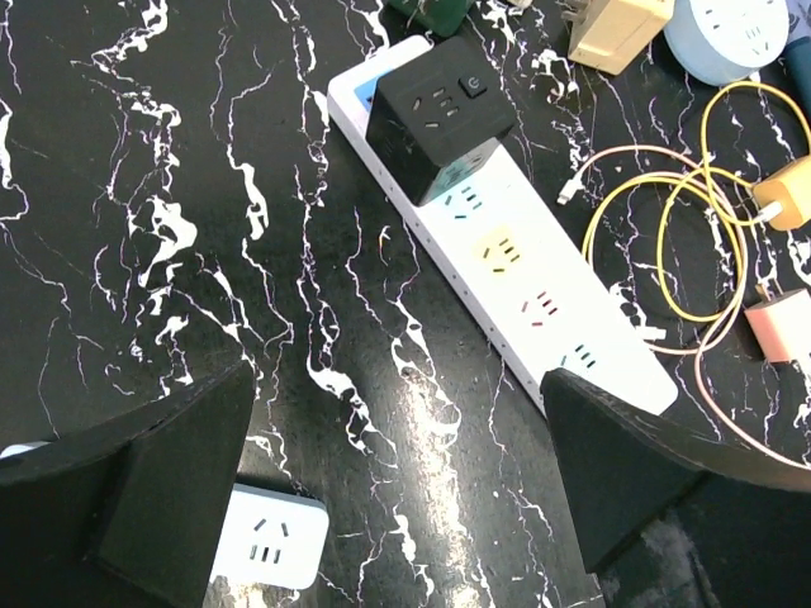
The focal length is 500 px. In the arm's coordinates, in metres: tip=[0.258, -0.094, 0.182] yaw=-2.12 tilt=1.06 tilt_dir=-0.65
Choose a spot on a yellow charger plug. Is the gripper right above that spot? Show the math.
Yellow charger plug: pixel (787, 189)
Going straight down, the gripper lands at: (354, 387)
Error right in the picture: about 0.317 m
Error up in the picture: about 0.152 m
Picture right, in the arm's axes = (cos(yaw), sin(yaw)) = (cos(-2.12), sin(-2.12)) = (-0.522, -0.853)
Picture up, in the arm's axes = (-sin(yaw), cos(yaw)) = (0.853, -0.522)
Move = error right * picture right + error up * picture up = 0.317 * (-0.522, -0.853) + 0.152 * (0.853, -0.522) = (-0.036, -0.350) m
Target = tip + move = (0.258, -0.094) + (-0.036, -0.350) = (0.222, -0.444) m
Distance to move = sqrt((-0.036)^2 + (-0.350)^2) = 0.352 m
Lined up (within 0.02 m)? 0.352 >= 0.02, so no
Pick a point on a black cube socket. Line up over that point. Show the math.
Black cube socket: pixel (440, 117)
Going straight down, the gripper lands at: (354, 387)
Error right in the picture: about 0.033 m
Error up in the picture: about 0.138 m
Picture right, in the arm's axes = (cos(yaw), sin(yaw)) = (cos(-2.12), sin(-2.12)) = (-0.522, -0.853)
Picture up, in the arm's axes = (-sin(yaw), cos(yaw)) = (0.853, -0.522)
Move = error right * picture right + error up * picture up = 0.033 * (-0.522, -0.853) + 0.138 * (0.853, -0.522) = (0.100, -0.100) m
Target = tip + move = (0.258, -0.094) + (0.100, -0.100) = (0.358, -0.194) m
Distance to move = sqrt(0.100^2 + (-0.100)^2) = 0.141 m
Already lined up (within 0.02 m)? 0.141 >= 0.02, so no
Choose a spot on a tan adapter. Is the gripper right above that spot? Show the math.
Tan adapter: pixel (612, 31)
Going straight down, the gripper lands at: (354, 387)
Error right in the picture: about 0.171 m
Error up in the picture: about 0.253 m
Picture right, in the arm's axes = (cos(yaw), sin(yaw)) = (cos(-2.12), sin(-2.12)) = (-0.522, -0.853)
Picture up, in the arm's axes = (-sin(yaw), cos(yaw)) = (0.853, -0.522)
Move = error right * picture right + error up * picture up = 0.171 * (-0.522, -0.853) + 0.253 * (0.853, -0.522) = (0.127, -0.278) m
Target = tip + move = (0.258, -0.094) + (0.127, -0.278) = (0.385, -0.372) m
Distance to move = sqrt(0.127^2 + (-0.278)^2) = 0.306 m
Lined up (within 0.02 m)? 0.306 >= 0.02, so no
